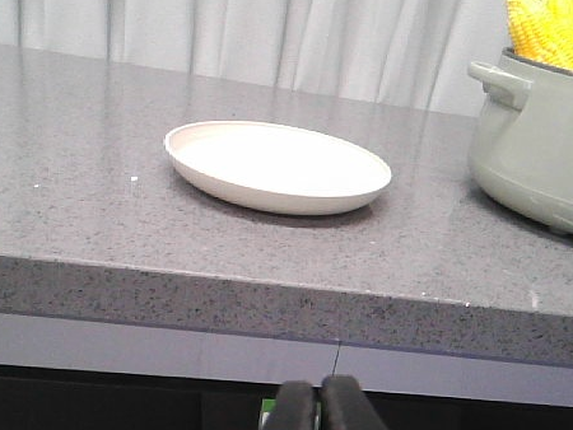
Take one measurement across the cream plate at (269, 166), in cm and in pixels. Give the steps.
True size: about 18.9 cm
Opposite edges: (165, 146), (384, 190)
Size in pixels = sqrt((384 - 165)^2 + (190 - 146)^2) = 223 px
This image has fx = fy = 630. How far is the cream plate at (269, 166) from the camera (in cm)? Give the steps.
Distance from the camera = focal length * true size / size in pixels = 630 * 18.9 / 223 = 53.4 cm
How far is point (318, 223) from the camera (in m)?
0.494
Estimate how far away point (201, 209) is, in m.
0.481
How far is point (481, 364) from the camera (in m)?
0.448
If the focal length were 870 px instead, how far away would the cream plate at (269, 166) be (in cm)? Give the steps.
Distance from the camera = focal length * true size / size in pixels = 870 * 18.9 / 223 = 73.7 cm
